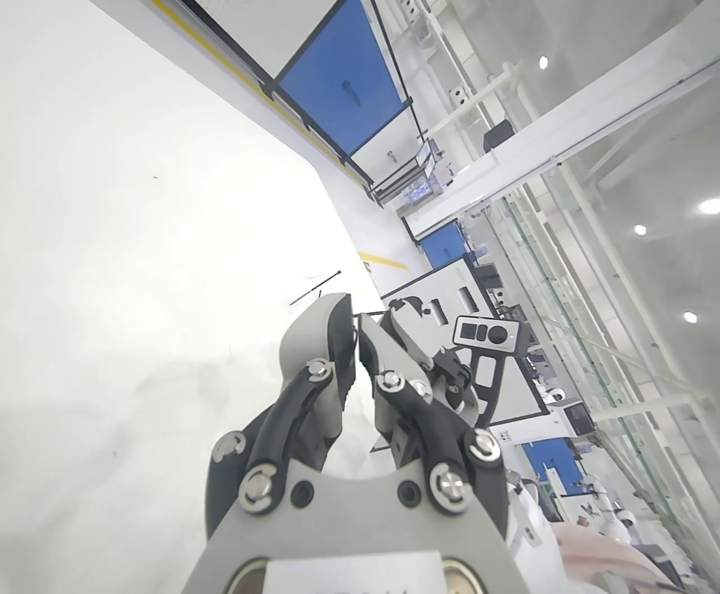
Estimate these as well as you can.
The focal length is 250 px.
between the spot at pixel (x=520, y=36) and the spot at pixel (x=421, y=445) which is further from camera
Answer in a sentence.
The spot at pixel (x=520, y=36) lies farther out.
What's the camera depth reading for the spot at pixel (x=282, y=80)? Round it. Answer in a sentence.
The camera is 175cm from the spot at pixel (x=282, y=80).
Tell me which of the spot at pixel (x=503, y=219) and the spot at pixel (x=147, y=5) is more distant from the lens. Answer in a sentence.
I'd go with the spot at pixel (x=503, y=219).
